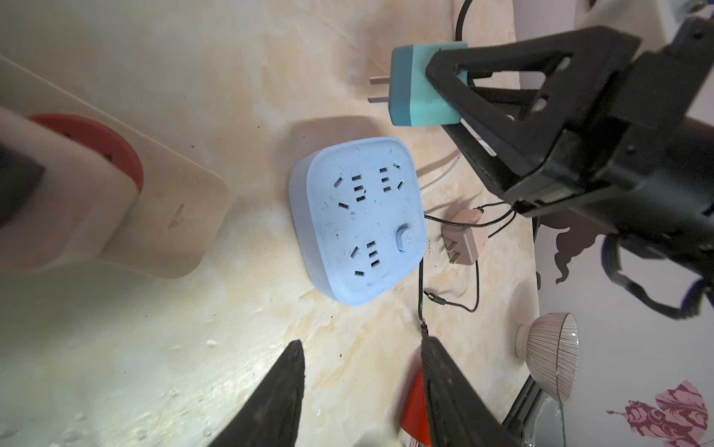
Input: Looking down the gripper's axis, how far ahead of the tips is the teal plug at pixel (x=409, y=92)?
Output: Around 0.103 m
Input: What depth does the camera see the blue socket block at pixel (x=361, y=216) at?
Output: Around 0.161 m
Input: Work out how far left or right the teal plug at pixel (x=409, y=92) is from the claw.
Output: Right: 0.031 m
Input: For a straight-on approach to the blue socket block at pixel (x=361, y=216), what lateral and vertical repositioning does the gripper need first?
Output: Right: 0.002 m / up: 0.015 m
